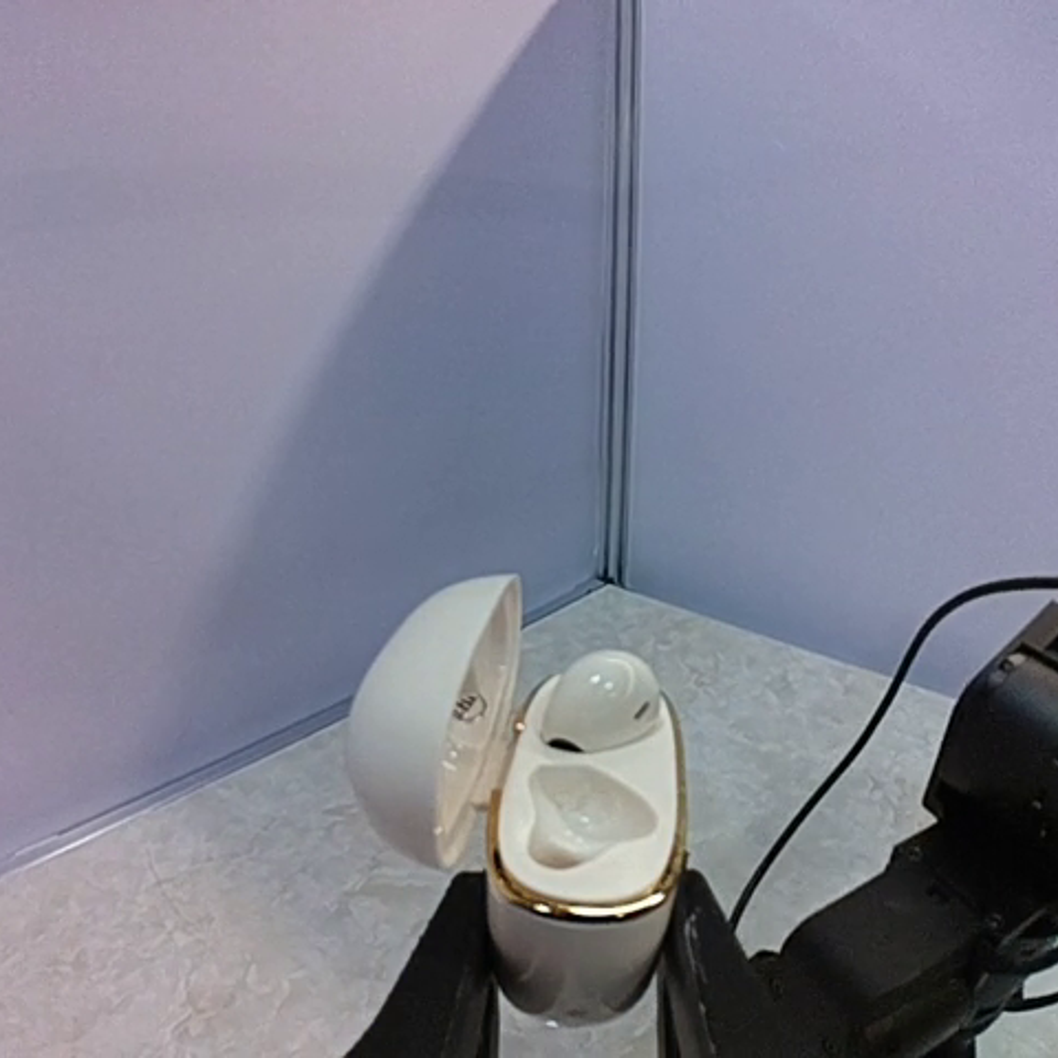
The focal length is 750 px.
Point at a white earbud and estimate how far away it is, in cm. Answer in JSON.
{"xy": [607, 704], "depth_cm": 9.6}
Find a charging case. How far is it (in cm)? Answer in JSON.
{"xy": [587, 827], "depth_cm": 8.0}
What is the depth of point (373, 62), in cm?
59.3
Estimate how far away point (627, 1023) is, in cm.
38.9
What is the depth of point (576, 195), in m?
0.857
